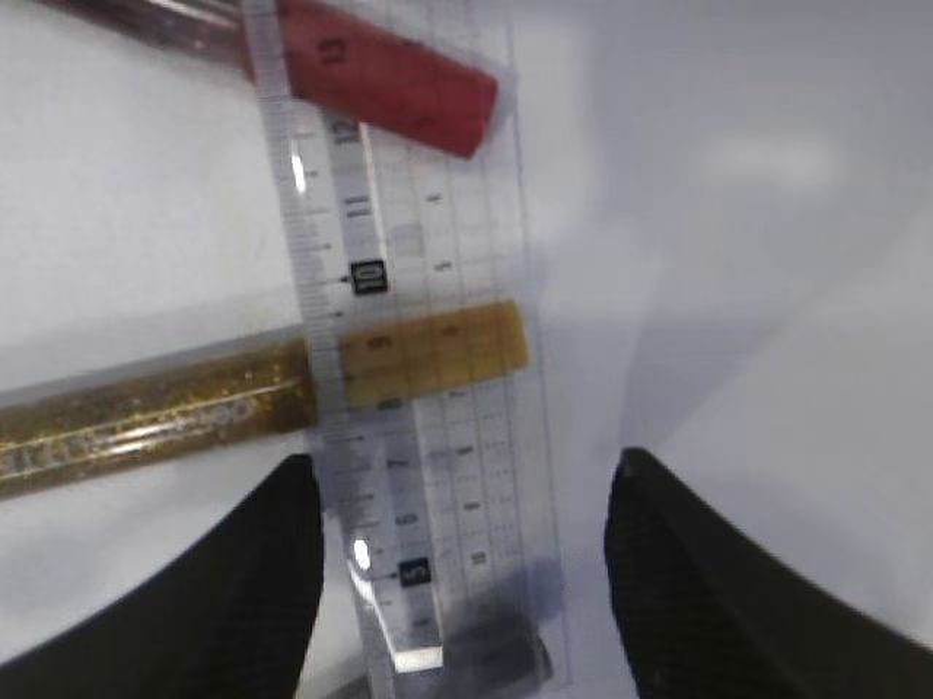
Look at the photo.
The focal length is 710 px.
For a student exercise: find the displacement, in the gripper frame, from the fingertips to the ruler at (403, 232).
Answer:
left 0.009 metres; up 0.039 metres; forward 0.012 metres
